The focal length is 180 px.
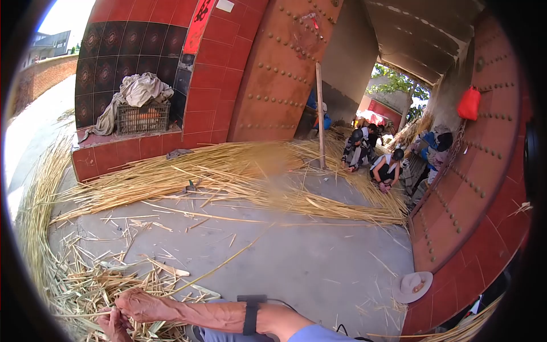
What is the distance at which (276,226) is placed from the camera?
1079 millimetres

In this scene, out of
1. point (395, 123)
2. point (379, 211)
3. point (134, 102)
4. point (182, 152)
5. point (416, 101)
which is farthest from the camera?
point (395, 123)

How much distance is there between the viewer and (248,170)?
145.9cm

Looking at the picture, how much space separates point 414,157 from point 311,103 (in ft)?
6.394

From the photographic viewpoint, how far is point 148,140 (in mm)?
1036

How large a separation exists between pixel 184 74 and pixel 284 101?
1.116 m

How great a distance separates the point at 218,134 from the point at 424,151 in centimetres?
246.1

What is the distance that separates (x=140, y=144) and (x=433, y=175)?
9.303 ft

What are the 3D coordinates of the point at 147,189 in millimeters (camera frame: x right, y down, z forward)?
(-814, 185, 945)

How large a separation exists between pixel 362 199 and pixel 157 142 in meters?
1.920

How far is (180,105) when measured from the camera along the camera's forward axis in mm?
1167

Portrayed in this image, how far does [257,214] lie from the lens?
1.125 metres

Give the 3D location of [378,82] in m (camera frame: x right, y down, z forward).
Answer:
(3.305, -2.435, 4.208)

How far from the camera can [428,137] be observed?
1.607m

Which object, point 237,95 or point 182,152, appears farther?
point 237,95

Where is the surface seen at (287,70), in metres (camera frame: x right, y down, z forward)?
(0.181, -0.960, 1.645)

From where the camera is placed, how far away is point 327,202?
1.409 m

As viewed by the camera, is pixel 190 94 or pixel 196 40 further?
pixel 190 94

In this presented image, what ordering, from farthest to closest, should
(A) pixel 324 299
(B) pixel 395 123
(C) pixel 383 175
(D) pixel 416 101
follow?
(B) pixel 395 123 > (D) pixel 416 101 > (C) pixel 383 175 > (A) pixel 324 299

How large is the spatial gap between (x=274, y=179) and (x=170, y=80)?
4.141 feet

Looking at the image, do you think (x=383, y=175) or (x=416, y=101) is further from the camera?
(x=416, y=101)

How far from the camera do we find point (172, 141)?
3.963 ft

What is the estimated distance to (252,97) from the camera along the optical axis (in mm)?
1616
